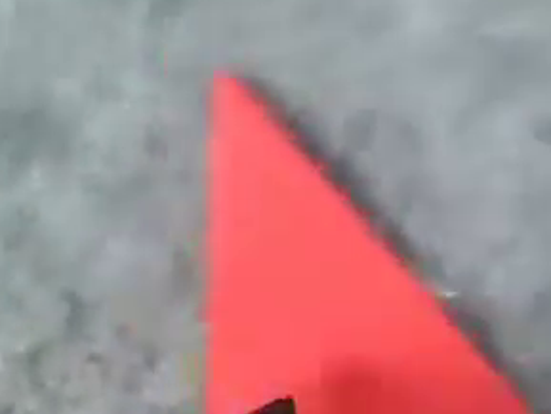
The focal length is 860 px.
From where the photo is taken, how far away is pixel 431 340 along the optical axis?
14.1 cm

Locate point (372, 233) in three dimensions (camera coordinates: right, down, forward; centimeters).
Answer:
(1.6, 0.4, 14.0)

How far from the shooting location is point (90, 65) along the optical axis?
0.137m

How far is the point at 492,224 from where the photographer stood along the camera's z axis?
14.4 centimetres

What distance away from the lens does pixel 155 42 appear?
137 mm

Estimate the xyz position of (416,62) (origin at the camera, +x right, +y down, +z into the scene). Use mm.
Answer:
(23, -23, 140)

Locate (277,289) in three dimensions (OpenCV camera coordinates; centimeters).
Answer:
(0.0, 1.3, 13.9)

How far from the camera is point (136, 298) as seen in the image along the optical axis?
141mm

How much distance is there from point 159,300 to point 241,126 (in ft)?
0.102

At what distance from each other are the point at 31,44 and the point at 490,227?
7.8 cm

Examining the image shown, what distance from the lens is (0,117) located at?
0.137 metres

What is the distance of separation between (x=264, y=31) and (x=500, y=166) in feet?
0.146

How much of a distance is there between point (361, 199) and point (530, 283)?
0.033m

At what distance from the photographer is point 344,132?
14.1 cm

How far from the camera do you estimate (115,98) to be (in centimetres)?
13.7

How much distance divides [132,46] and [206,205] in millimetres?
26

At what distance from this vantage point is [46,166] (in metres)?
0.138

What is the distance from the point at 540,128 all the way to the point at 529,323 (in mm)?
33
